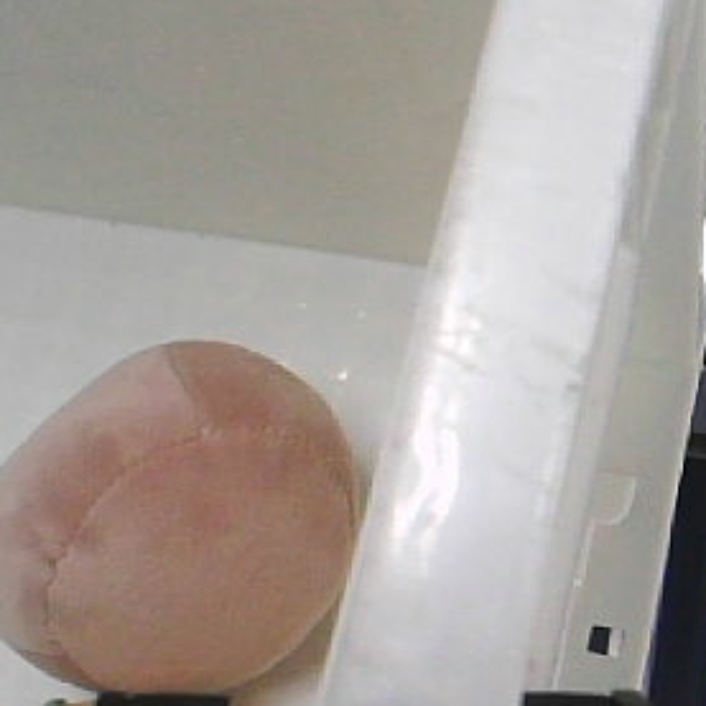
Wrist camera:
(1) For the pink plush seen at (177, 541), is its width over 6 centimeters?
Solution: Yes.
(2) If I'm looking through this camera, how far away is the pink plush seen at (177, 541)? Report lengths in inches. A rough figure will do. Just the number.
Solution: 11
